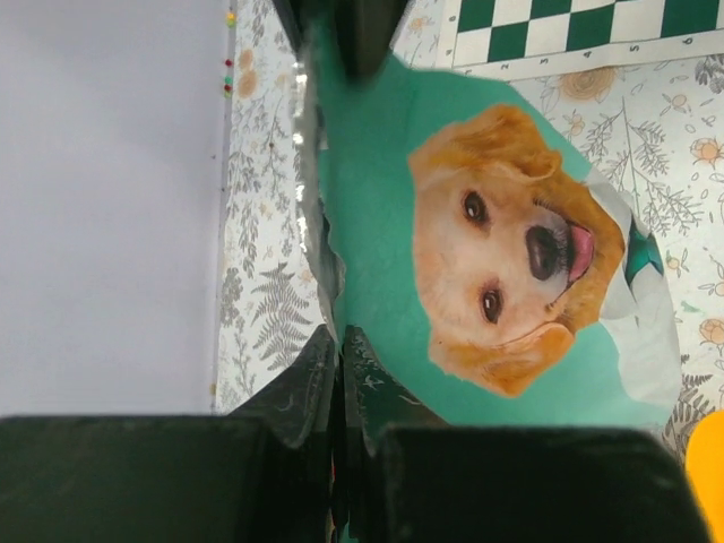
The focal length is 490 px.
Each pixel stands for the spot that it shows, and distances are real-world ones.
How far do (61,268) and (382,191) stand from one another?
48.9 cm

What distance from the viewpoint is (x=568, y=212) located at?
21.2cm

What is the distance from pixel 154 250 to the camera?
618mm

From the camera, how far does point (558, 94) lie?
0.451m

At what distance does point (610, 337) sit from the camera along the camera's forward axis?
0.219 m

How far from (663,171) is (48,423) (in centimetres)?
46.1

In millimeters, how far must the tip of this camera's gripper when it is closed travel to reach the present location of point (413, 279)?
36

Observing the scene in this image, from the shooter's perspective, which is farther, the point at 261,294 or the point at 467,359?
the point at 261,294

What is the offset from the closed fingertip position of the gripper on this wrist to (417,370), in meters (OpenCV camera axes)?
(0.026, 0.013, 0.015)

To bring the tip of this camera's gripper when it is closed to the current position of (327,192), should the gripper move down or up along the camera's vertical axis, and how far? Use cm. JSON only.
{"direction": "up", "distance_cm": 4.3}

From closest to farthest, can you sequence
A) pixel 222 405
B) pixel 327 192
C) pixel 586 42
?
pixel 327 192 < pixel 586 42 < pixel 222 405

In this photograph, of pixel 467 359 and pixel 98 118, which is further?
pixel 98 118

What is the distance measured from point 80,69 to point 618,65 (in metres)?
0.566

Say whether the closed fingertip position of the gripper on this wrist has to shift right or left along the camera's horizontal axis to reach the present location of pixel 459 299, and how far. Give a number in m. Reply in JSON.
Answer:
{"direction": "right", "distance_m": 0.042}

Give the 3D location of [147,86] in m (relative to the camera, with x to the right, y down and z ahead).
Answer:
(-0.281, -0.242, 0.627)

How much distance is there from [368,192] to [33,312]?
1.583 feet

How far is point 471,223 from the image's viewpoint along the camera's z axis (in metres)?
0.186

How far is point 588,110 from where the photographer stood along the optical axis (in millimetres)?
435

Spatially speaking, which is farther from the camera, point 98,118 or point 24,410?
point 98,118

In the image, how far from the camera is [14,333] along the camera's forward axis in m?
0.475

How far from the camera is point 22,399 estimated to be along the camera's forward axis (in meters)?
0.475

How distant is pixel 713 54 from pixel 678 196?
0.114m

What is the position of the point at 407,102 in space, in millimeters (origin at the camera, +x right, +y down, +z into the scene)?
(16, -60, 175)

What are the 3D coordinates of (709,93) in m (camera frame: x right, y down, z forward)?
(0.272, -0.140, 0.387)

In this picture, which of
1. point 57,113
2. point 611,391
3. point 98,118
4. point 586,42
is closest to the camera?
point 611,391

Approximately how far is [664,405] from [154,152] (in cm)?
61.4

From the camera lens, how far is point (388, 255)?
163 millimetres
